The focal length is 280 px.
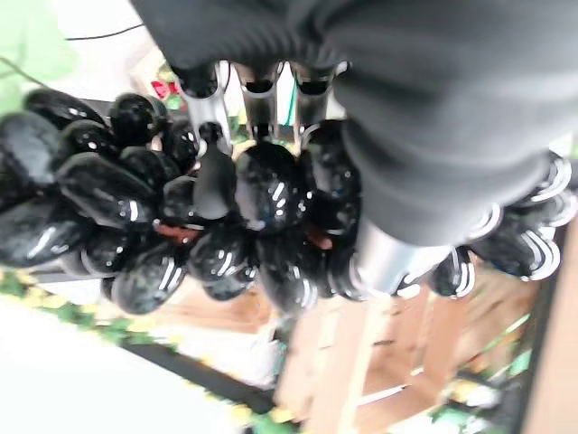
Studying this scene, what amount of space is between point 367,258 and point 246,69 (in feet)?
0.293

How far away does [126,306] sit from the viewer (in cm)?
10.4

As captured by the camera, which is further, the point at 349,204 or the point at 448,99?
the point at 349,204

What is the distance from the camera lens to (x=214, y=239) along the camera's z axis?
0.332 feet

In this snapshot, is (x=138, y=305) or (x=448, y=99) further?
(x=138, y=305)

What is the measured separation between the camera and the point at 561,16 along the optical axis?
0.037 metres

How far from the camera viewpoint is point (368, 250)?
8.2cm

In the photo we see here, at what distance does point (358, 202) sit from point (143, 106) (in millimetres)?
106

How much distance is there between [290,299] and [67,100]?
131mm

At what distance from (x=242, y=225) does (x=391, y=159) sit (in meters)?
0.061

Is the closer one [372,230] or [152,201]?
[372,230]

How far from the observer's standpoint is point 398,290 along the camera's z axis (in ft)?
0.294

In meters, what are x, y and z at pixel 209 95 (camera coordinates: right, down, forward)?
(-0.034, -0.054, 0.111)

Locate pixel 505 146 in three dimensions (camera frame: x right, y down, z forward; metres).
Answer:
(0.035, -0.015, 0.048)

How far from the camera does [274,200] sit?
3.69 inches

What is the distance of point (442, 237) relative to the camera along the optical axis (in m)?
0.068

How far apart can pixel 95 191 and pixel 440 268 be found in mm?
134

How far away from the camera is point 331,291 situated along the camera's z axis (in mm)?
102

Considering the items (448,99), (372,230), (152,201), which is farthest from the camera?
(152,201)

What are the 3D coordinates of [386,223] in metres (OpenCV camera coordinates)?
(0.023, -0.002, 0.071)

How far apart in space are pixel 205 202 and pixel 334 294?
0.056 metres

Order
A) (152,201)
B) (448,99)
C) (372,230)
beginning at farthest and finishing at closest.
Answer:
1. (152,201)
2. (372,230)
3. (448,99)

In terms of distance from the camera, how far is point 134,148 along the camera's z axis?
114mm
